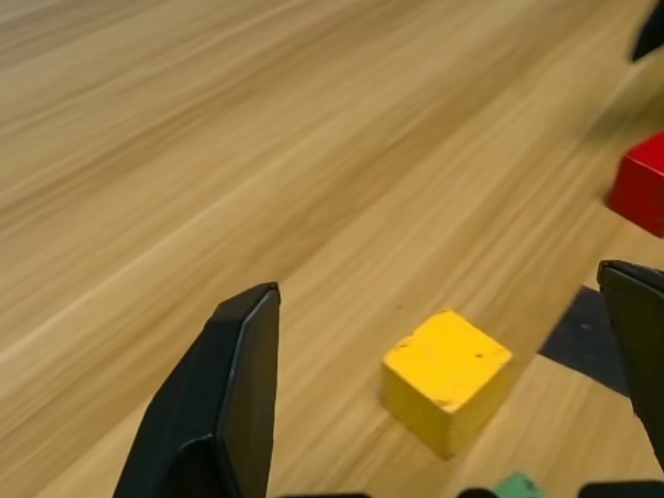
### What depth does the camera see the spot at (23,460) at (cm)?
25.5 cm

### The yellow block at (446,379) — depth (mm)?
221 mm

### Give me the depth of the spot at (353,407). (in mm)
260 mm

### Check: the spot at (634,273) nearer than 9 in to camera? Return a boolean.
true

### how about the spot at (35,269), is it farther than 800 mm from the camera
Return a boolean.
false

